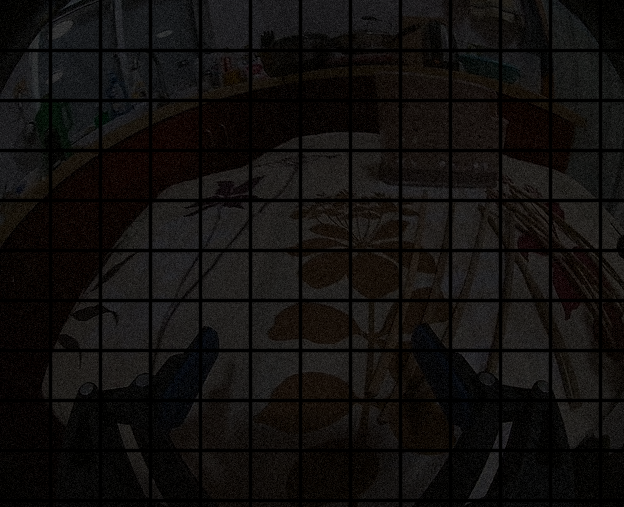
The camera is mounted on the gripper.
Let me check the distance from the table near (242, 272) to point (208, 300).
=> Roughly 3.9 cm in a straight line.
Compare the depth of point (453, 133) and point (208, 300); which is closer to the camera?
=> Pretty sure it's point (208, 300).
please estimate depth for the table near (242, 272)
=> It's 20.2 cm away.
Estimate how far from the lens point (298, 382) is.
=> Close to 12.8 cm.
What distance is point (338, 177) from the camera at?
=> Point (338, 177) sits about 31.9 cm away.
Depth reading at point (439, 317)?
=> About 14.5 cm from the camera.
